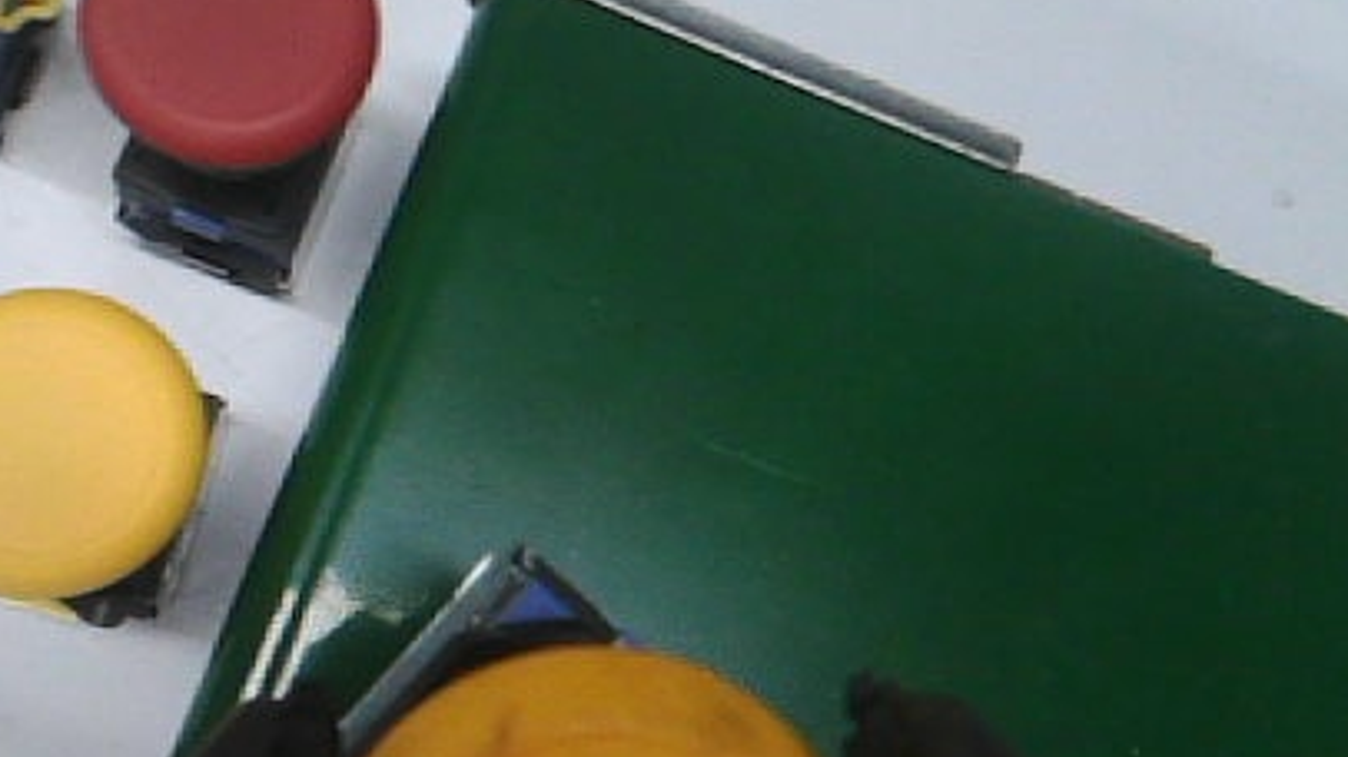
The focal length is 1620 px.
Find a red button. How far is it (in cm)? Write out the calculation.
Pixel: (230, 28)
Opposite edges: (81, 26), (376, 26)
Span in pixels = 376 - 81 = 295 px
True span ≈ 3.7 cm
Depth = focal length · true span / span in pixels = 1620 · 3.7 / 295 = 20.3 cm
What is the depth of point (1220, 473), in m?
0.231
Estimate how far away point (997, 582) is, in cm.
22.4
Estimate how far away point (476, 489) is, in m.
0.214
